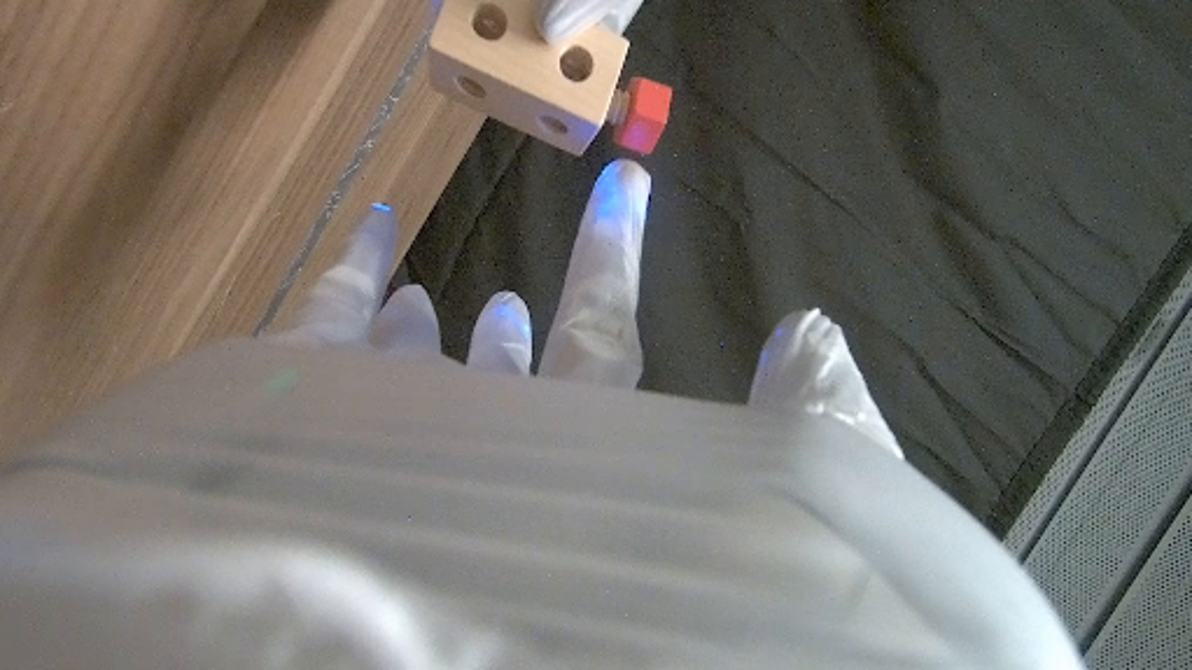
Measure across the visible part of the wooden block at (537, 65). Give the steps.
Physical size: about 5.9 cm
Opposite edges: (438, 20), (610, 99)
Size in the image = sqrt((610 - 438)^2 + (99 - 20)^2) = 189 px
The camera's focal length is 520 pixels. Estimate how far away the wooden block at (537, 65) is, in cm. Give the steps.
Distance from the camera = focal length * physical size / size in the image = 520 * 5.9 / 189 = 16.2 cm
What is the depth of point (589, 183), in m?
0.635
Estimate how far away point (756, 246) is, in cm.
64.3
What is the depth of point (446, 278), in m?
0.640
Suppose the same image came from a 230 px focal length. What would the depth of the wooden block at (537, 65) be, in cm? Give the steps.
Distance from the camera = focal length * physical size / size in the image = 230 * 5.9 / 189 = 7.2 cm
